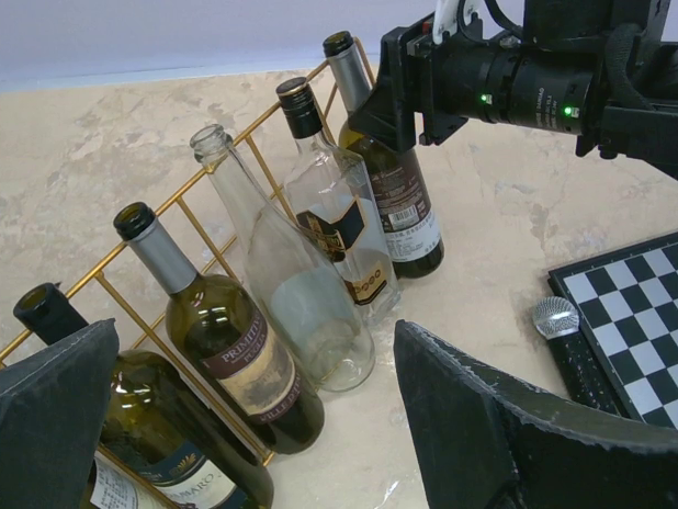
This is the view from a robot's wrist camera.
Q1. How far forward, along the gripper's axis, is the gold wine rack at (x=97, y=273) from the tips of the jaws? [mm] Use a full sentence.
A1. Depth-wise, along the approach, the gold wine rack lies in front of the fingers by 131 mm.

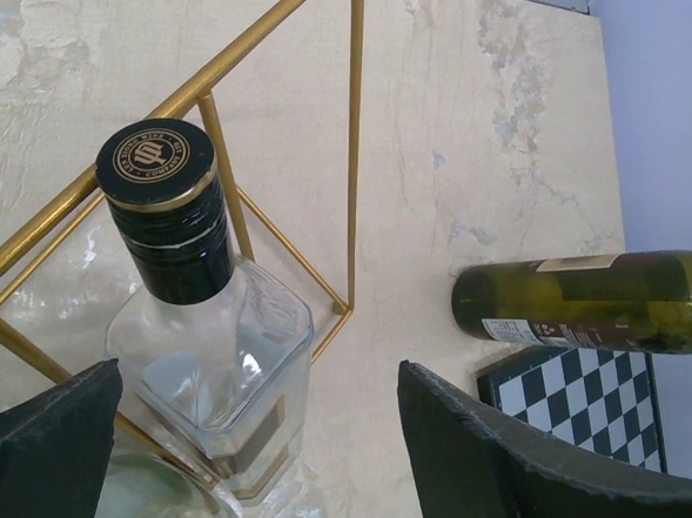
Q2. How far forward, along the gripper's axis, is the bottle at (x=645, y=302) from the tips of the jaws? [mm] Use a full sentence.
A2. Depth-wise, along the approach, the bottle at (x=645, y=302) lies in front of the fingers by 139 mm.

